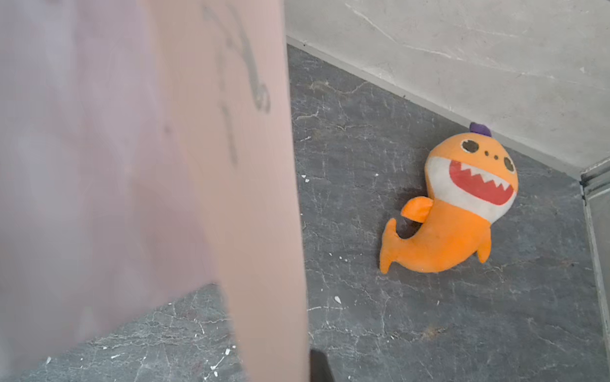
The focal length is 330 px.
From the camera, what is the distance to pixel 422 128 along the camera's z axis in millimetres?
540

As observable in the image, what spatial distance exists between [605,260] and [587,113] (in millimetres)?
244

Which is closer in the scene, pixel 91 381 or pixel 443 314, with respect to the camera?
pixel 91 381

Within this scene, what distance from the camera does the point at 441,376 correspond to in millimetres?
393

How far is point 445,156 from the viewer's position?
0.437 metres

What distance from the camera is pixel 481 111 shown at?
0.583 meters

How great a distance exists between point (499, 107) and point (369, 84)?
0.235m

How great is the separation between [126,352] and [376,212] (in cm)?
32.1

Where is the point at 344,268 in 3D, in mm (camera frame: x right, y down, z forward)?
(49, 89, 413)

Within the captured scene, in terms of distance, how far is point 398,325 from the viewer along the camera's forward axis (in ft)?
1.323

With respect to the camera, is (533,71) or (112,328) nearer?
(112,328)

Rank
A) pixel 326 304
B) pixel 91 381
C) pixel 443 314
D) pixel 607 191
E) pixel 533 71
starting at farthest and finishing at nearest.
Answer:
1. pixel 607 191
2. pixel 533 71
3. pixel 443 314
4. pixel 326 304
5. pixel 91 381

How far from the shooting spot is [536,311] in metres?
0.462

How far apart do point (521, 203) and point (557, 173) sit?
0.408 feet

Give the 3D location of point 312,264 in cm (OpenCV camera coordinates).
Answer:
(0.9, 8.2, 40.5)

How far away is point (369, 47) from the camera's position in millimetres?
543

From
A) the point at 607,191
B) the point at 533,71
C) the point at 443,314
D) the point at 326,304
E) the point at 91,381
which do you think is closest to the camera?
the point at 91,381

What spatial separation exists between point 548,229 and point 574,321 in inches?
5.08

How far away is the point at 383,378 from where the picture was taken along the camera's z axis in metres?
0.376

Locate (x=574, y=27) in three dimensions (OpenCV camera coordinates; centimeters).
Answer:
(36.5, -20.6, 43.1)

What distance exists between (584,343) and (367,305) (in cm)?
33.1

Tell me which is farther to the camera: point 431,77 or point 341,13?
point 431,77

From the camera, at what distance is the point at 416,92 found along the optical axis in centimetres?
58.7
